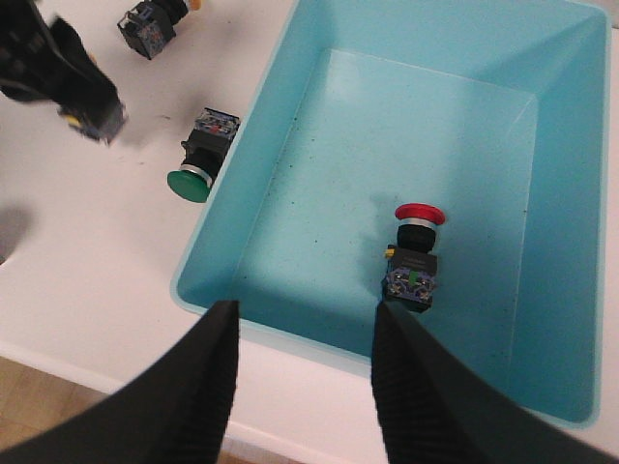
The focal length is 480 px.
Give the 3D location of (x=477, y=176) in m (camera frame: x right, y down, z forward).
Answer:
(0.150, -0.039, 0.419)

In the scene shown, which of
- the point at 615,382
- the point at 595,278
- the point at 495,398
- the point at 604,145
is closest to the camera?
the point at 495,398

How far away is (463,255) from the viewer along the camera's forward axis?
0.386 meters

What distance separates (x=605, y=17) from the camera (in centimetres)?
36.7

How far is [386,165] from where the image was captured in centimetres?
42.3

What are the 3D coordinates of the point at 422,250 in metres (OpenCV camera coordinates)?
(0.088, 0.023, 0.361)

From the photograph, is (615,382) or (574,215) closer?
(574,215)

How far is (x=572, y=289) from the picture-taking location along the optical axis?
0.988ft

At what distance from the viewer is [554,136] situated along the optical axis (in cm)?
39.7

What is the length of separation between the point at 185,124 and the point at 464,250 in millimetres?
273

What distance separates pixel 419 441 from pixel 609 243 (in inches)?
15.81

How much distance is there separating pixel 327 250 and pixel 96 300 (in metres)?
0.184

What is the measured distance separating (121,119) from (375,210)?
8.37 inches

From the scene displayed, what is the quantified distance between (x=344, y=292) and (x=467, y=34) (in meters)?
0.252

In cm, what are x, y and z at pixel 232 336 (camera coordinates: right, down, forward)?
(-1.6, 2.5, 10.4)

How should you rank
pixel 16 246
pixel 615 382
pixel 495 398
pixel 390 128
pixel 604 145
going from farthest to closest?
pixel 390 128 > pixel 16 246 > pixel 615 382 > pixel 604 145 > pixel 495 398

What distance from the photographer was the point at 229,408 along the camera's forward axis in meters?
0.104

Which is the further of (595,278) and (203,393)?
(595,278)

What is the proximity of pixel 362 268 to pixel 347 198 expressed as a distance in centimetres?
6.4

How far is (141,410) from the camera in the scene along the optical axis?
2.68 inches

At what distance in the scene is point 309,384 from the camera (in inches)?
13.66

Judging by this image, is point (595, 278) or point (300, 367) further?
point (300, 367)

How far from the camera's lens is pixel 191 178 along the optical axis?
382mm
